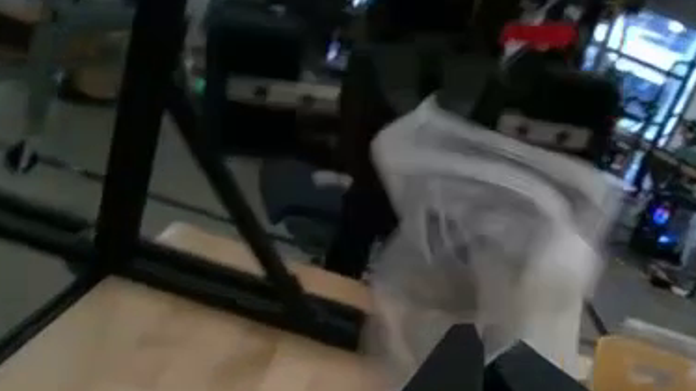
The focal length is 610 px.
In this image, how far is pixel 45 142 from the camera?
9.784 ft

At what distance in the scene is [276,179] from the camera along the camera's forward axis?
6.504 ft

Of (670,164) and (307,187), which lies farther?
(670,164)

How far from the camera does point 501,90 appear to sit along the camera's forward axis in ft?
0.870

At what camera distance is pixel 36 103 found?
9.050 ft

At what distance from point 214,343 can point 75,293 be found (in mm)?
152

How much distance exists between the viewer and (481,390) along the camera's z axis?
0.075 meters

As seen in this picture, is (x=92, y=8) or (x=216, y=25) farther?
(x=92, y=8)

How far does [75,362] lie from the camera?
0.552 metres

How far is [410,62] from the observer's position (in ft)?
0.874

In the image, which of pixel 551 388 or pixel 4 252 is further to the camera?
pixel 4 252

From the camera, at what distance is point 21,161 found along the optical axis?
269.2cm

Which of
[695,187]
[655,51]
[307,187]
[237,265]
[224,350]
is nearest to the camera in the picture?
[224,350]

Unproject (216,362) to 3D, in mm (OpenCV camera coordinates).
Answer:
(-128, 166, 604)

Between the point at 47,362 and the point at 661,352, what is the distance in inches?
24.71

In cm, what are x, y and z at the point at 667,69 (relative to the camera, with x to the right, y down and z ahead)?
(271.2, -107.4, 491.5)

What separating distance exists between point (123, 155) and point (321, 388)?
31.6 centimetres

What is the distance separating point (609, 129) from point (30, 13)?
9.666 feet

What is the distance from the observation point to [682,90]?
15.967 feet

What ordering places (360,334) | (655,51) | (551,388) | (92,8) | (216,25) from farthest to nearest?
1. (655,51)
2. (92,8)
3. (360,334)
4. (216,25)
5. (551,388)

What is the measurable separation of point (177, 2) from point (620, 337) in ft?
1.906

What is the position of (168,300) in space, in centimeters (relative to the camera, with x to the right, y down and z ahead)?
(-19.4, 11.7, 68.0)

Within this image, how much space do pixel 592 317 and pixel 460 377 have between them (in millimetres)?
3372
